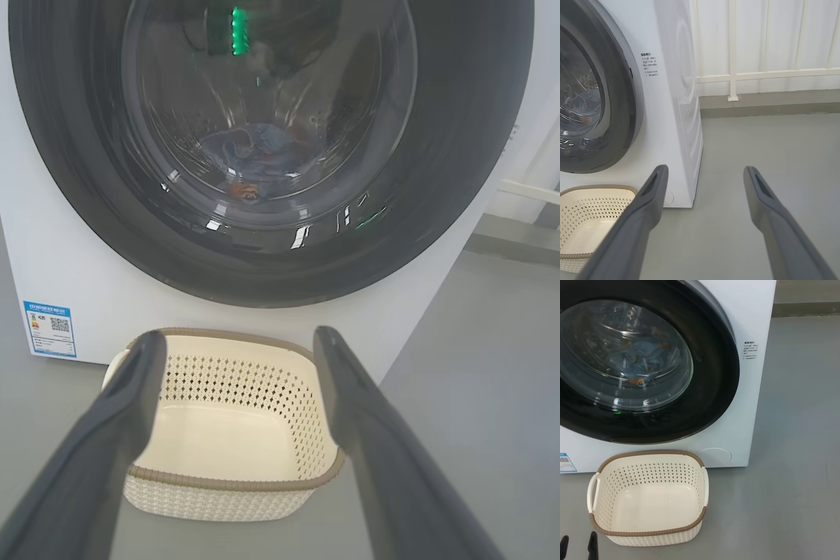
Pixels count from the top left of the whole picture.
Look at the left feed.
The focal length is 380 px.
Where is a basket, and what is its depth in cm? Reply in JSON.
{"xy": [228, 498], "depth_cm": 38.8}
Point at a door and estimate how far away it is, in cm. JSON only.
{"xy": [476, 155], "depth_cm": 37.1}
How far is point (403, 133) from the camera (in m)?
0.385
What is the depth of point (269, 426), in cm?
58.9
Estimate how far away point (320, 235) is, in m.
0.447
